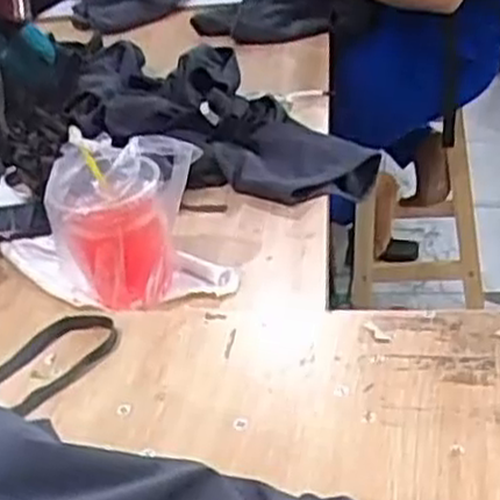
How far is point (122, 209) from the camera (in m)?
0.863
